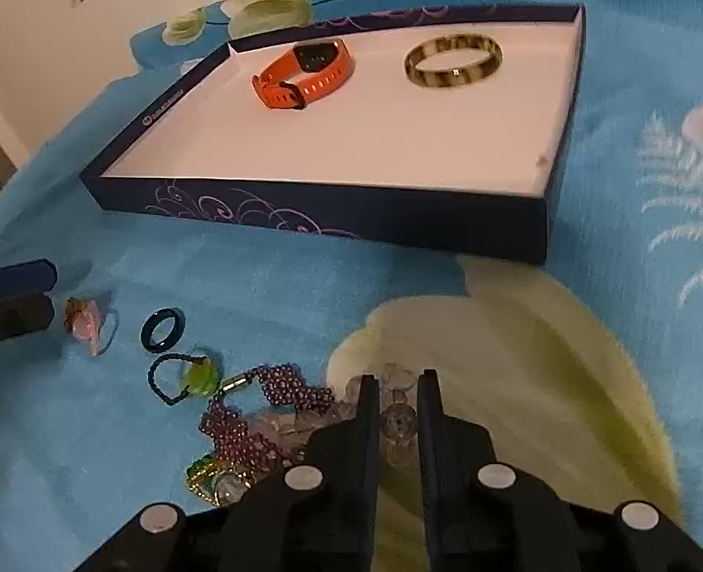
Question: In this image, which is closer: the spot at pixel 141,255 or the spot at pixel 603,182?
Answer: the spot at pixel 603,182

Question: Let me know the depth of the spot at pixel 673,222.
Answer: 5.7 in

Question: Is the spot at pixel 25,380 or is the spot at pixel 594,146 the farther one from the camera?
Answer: the spot at pixel 25,380

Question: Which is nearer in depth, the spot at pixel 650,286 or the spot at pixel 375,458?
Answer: the spot at pixel 375,458

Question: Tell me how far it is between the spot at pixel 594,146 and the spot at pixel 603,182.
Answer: 1.0 in

